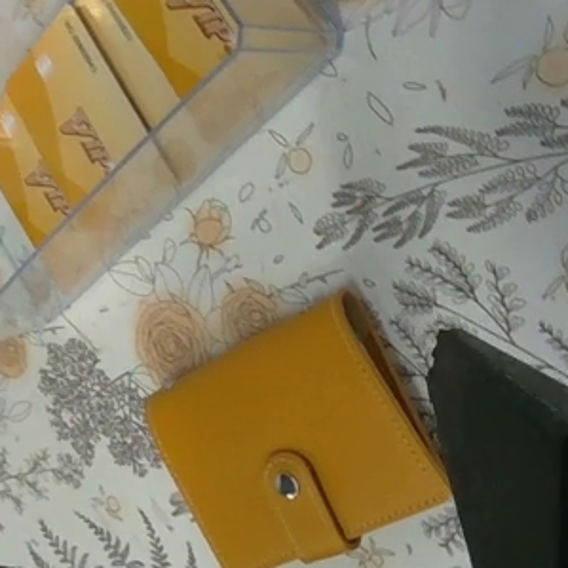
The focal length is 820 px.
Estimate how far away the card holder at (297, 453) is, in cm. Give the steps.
True size ≈ 8.0 cm
Edges: (243, 342), (348, 548)
Size in the image = √((348 − 243)² + (548 − 342)²) = 231 px
Distance = focal length × true size / size in the image = 820 × 8.0 / 231 = 28.4 cm
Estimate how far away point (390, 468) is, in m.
0.269
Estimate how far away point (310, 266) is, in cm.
29.2
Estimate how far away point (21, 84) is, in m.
0.346
